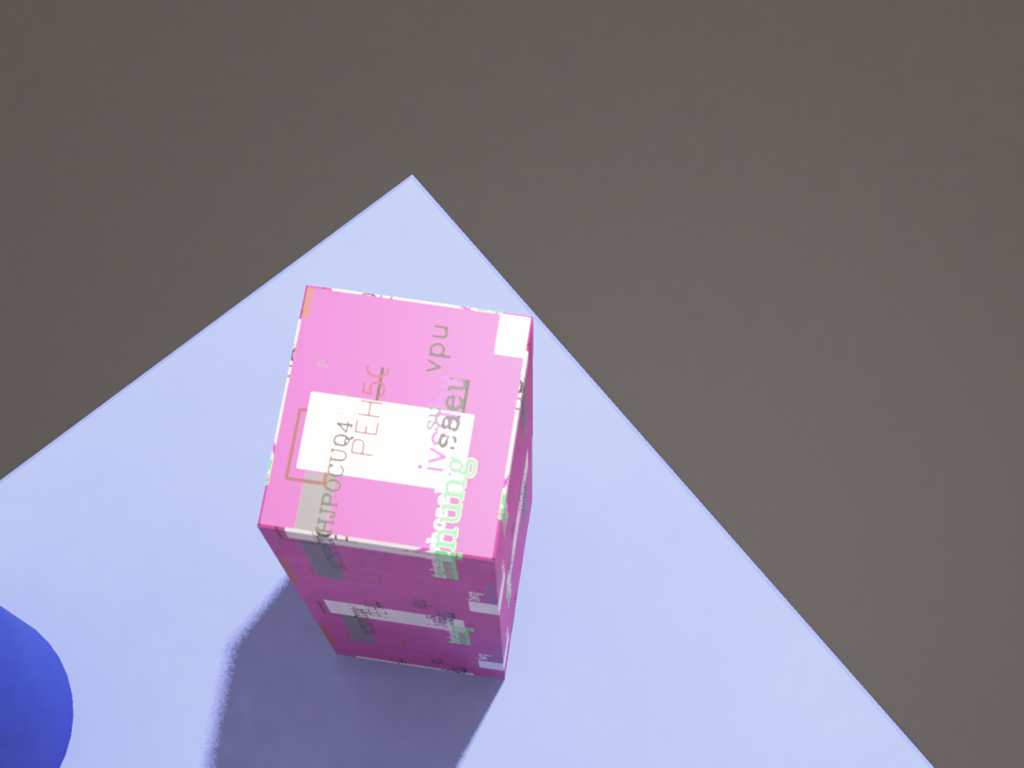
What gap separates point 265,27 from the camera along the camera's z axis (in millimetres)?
1604

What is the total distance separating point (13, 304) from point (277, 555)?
41.56 inches

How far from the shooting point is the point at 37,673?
2.152 ft

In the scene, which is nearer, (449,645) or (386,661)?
(449,645)

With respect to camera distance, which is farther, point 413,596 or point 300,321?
point 413,596

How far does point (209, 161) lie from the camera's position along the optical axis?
5.130 feet

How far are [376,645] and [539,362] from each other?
145mm

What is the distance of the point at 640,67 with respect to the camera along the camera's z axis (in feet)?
5.211

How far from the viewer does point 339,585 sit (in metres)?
0.568

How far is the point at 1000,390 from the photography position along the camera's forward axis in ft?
4.893

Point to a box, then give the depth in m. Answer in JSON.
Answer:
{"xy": [405, 477], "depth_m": 0.506}

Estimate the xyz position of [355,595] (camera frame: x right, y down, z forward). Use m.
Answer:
(-0.051, 0.069, 0.580)

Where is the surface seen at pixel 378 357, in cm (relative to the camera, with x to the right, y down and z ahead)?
(-3.9, -0.8, 51.7)

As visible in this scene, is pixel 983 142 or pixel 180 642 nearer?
pixel 180 642

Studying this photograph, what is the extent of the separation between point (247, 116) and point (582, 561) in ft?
3.109

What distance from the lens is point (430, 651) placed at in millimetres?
666

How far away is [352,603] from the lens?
59.5 centimetres

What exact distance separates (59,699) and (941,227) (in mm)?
1045
